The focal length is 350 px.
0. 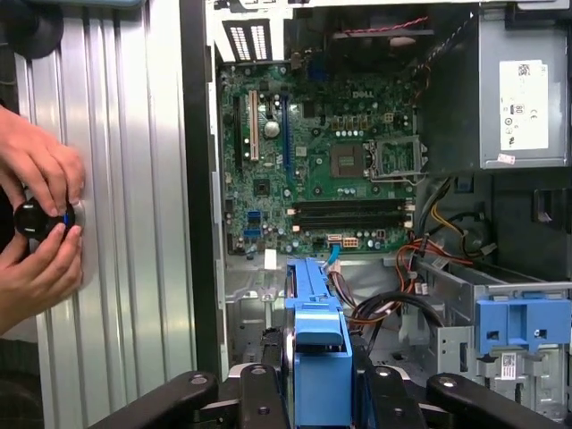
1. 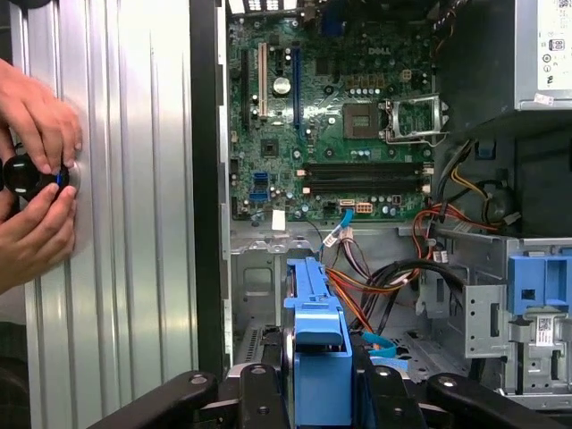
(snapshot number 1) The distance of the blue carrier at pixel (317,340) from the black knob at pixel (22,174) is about 0.421 meters.
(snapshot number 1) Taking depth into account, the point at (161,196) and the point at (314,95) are 0.226 meters apart.
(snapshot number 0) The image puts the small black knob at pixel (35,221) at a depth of 0.425 meters.
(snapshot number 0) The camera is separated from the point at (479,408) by 0.095 meters.
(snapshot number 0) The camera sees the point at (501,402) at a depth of 0.097 meters.
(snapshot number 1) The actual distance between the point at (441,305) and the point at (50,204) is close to 0.459 meters.
